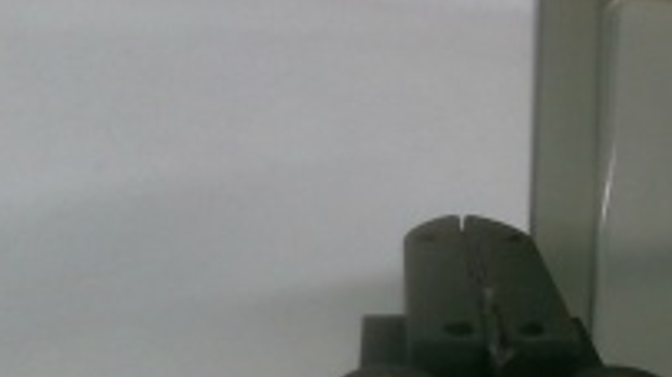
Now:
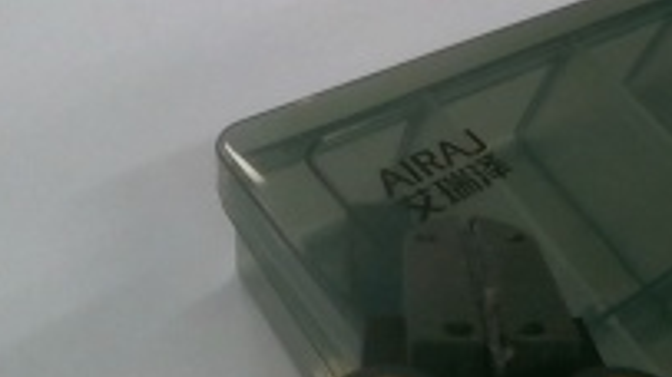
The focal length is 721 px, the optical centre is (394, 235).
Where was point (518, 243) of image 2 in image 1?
on the gripper
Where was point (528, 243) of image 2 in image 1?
on the gripper
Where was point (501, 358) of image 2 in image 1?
on the gripper
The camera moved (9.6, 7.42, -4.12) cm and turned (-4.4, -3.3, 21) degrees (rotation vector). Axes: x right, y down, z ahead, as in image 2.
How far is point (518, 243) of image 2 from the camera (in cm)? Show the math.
Match in image 1: it moves with the camera, so can't triangulate
Estimated depth ≈ 9.9 cm
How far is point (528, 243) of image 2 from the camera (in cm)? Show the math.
Match in image 1: it moves with the camera, so can't triangulate
Estimated depth ≈ 9.9 cm
